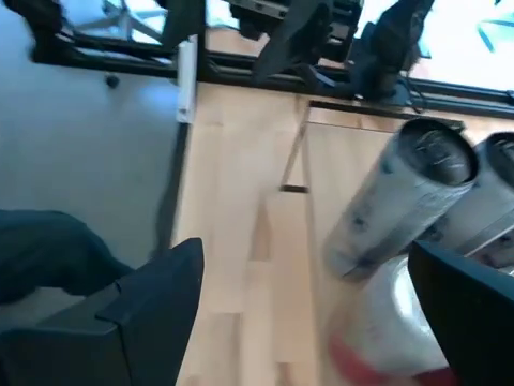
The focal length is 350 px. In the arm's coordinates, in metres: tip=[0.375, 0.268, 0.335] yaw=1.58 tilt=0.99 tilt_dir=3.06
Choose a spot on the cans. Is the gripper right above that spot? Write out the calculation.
Cans: pixel (404, 204)
Spot straight below the gripper: below the image
Offset right in the image ≈ 0.077 m
Offset up in the image ≈ 0.072 m
Image right, in the arm's axes = (cos(yaw), sin(yaw)) = (cos(1.58), sin(1.58)) = (-0.009, 1.000)
Image up, in the arm's axes = (-sin(yaw), cos(yaw)) = (-1.000, -0.009)
Move = offset right * image right + offset up * image up = 0.077 * (-0.009, 1.000) + 0.072 * (-1.000, -0.009) = (-0.073, 0.076) m
New position = tip + move = (0.375, 0.268) + (-0.073, 0.076) = (0.302, 0.344) m
Distance to move = sqrt((-0.073)^2 + 0.076^2) = 0.105 m
Lined up (within 0.02 m)? 0.105 >= 0.02, so no
